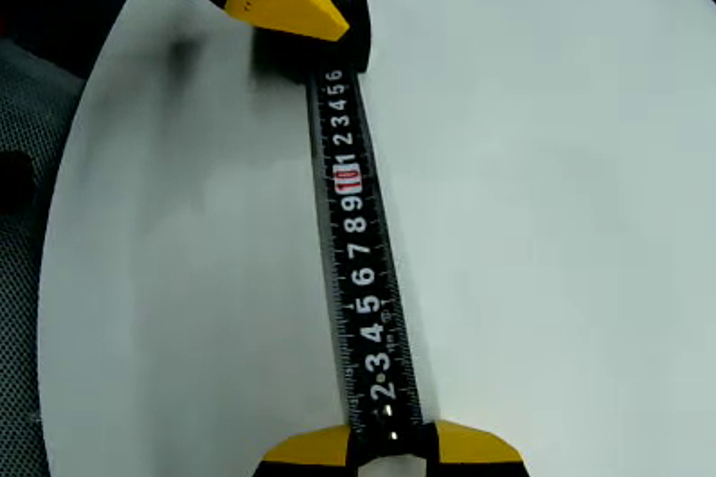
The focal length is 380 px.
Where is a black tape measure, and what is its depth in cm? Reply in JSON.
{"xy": [371, 333], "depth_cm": 11.8}
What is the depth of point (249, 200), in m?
0.159
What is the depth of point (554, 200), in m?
0.153
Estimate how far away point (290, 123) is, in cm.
17.3
